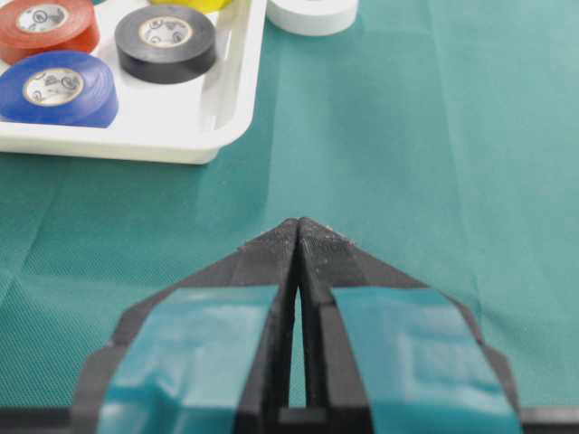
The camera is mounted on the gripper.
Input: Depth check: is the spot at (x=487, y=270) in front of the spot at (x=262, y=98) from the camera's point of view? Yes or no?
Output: Yes.
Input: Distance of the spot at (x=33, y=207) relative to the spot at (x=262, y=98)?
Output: 6.4 inches.
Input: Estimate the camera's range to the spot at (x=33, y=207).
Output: 12.6 inches.
